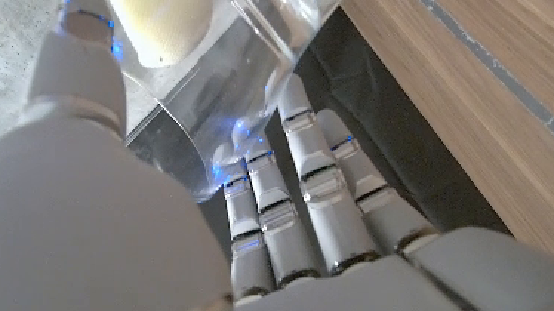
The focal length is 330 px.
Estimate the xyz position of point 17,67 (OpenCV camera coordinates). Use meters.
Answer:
(-0.716, -0.220, 0.883)

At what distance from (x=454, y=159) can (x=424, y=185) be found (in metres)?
0.055

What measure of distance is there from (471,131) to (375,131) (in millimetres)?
200

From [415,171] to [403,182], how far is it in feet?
0.081

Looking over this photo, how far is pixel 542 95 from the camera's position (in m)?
0.261

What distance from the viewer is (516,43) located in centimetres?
26.1

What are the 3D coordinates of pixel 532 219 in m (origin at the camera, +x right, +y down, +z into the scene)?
(0.279, 0.068, 0.383)

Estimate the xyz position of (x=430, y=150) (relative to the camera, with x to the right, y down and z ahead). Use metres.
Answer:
(0.240, -0.004, 0.552)

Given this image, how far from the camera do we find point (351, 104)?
0.665 m

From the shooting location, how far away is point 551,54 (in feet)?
0.765

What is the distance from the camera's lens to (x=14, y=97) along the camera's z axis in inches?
36.61

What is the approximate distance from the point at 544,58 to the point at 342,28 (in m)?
0.560

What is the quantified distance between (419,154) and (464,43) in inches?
9.86

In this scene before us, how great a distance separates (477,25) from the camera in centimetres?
29.9

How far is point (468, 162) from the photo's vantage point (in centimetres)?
48.3

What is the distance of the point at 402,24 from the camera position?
1.512ft

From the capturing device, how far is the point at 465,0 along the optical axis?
0.969 ft
